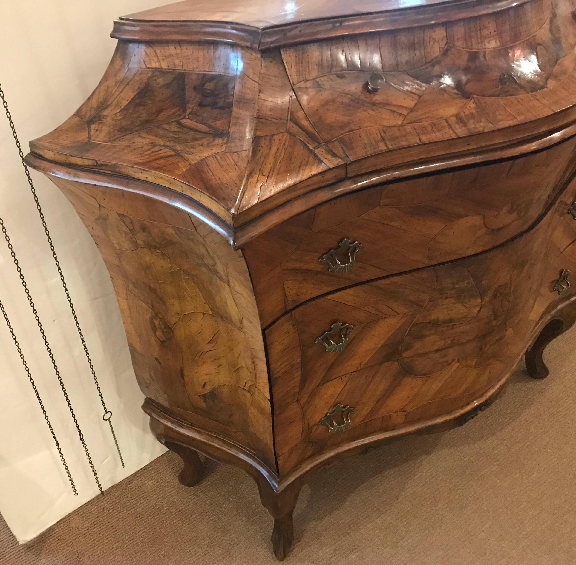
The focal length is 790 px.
the bottom drawer @ column 404, row 344 distance from the carved scroll foot @ column 280, row 515 = 0.5m.
